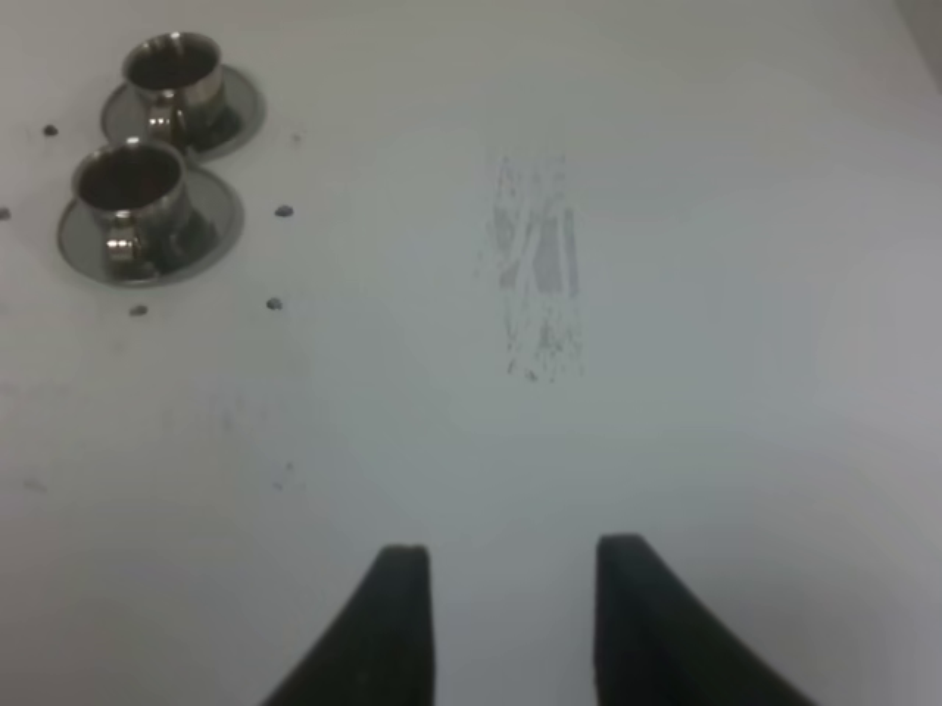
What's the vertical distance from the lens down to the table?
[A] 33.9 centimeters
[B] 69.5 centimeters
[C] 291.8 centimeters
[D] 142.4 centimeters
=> [A]
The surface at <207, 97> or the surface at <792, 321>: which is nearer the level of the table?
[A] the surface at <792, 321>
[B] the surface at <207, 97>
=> [A]
